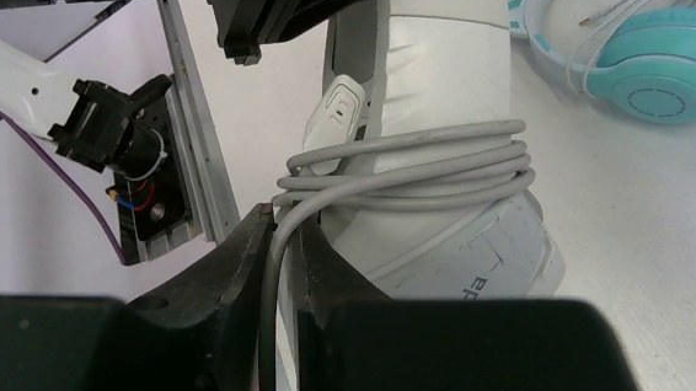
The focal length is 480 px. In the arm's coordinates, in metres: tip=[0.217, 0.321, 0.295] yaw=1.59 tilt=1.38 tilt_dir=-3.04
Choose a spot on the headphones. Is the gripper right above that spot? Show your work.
Headphones: at (642, 69)
Where the gripper would land: (446, 330)
Offset right in the picture ≈ 0.161 m
Offset up in the picture ≈ 0.145 m
Picture right, in the arm's axes = (cos(yaw), sin(yaw)) = (cos(1.59), sin(1.59)) = (-0.019, 1.000)
Picture up, in the arm's axes = (-sin(yaw), cos(yaw)) = (-1.000, -0.019)
Move = offset right × picture right + offset up × picture up = 0.161 × (-0.019, 1.000) + 0.145 × (-1.000, -0.019) = (-0.148, 0.158) m
Goal = tip + move = (0.217, 0.321) + (-0.148, 0.158) = (0.069, 0.479) m
Distance to move = √((-0.148)² + 0.158²) = 0.216 m
Lined up (within 0.02 m)? 0.216 ≥ 0.02, so no
